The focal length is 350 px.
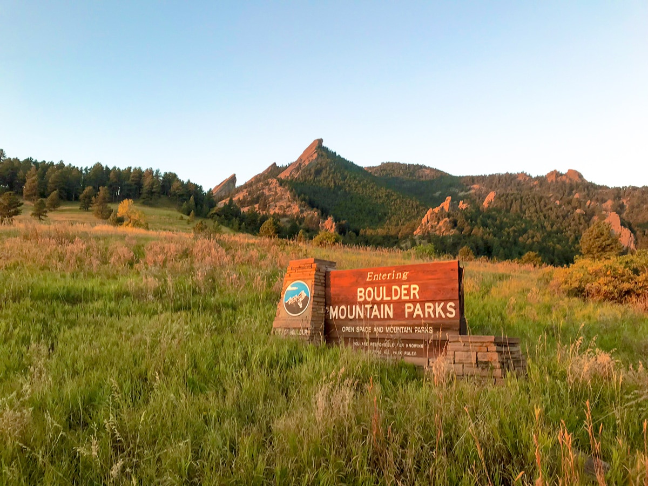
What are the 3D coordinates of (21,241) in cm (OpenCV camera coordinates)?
(-983, -4, 1150)

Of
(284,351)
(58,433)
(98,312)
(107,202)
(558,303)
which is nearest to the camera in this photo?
(58,433)

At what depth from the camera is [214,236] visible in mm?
17391

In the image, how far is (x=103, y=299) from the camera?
654 cm

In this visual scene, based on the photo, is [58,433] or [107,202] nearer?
[58,433]

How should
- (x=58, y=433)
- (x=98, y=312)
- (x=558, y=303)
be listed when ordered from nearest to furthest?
(x=58, y=433) < (x=98, y=312) < (x=558, y=303)

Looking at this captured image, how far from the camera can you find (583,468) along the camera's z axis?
1.98m

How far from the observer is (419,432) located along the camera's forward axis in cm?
246

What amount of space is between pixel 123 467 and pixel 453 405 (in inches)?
91.7

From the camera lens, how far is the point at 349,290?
516 centimetres

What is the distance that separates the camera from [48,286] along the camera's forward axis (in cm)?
695

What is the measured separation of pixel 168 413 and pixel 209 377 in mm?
808

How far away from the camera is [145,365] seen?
145 inches

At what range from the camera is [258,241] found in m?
18.3

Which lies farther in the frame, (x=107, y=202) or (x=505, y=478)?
(x=107, y=202)

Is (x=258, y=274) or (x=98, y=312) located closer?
(x=98, y=312)

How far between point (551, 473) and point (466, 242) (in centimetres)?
8304

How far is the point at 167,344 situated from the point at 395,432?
9.47 feet

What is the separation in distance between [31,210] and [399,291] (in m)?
76.2

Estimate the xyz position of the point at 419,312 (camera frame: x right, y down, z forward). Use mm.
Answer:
(1198, 879, 4453)

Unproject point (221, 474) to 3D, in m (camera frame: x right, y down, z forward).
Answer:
(-0.62, 1.41, 2.15)

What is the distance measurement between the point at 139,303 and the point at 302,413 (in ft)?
16.2

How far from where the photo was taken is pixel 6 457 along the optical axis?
89.4 inches
